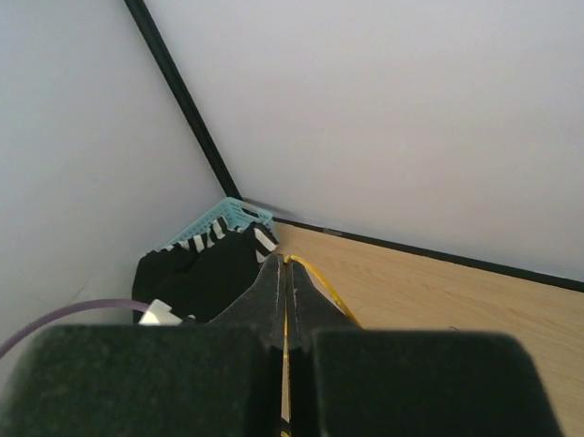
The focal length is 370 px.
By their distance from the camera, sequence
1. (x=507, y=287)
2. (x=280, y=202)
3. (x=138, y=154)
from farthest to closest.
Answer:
(x=280, y=202) > (x=138, y=154) > (x=507, y=287)

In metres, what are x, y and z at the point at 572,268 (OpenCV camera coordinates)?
(0.486, 0.087, 0.625)

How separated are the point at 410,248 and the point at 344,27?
1.540ft

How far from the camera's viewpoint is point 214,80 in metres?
0.844

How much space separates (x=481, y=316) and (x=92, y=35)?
0.939 meters

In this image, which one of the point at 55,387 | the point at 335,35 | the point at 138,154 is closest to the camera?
the point at 55,387

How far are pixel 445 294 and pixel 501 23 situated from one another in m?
0.441

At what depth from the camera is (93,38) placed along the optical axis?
779 millimetres

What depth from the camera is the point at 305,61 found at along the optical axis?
2.178 ft

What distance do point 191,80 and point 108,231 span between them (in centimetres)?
41.3

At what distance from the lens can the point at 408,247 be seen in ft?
2.667

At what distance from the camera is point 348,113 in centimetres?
68.4

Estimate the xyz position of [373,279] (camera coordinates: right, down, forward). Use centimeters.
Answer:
(16.7, 12.6, 75.4)

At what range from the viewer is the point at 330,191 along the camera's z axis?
2.842 ft

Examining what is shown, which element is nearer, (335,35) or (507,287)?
(335,35)

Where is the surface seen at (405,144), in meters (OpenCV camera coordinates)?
(0.203, -0.132, 0.657)

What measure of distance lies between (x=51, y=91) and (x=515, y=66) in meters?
0.823

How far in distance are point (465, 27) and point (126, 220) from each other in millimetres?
804

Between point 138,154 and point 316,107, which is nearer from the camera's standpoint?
point 316,107

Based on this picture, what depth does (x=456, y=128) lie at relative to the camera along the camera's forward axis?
1.902 feet

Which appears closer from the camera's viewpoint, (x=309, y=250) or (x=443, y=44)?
(x=443, y=44)

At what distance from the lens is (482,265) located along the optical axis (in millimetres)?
703

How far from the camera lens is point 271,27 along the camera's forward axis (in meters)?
0.659
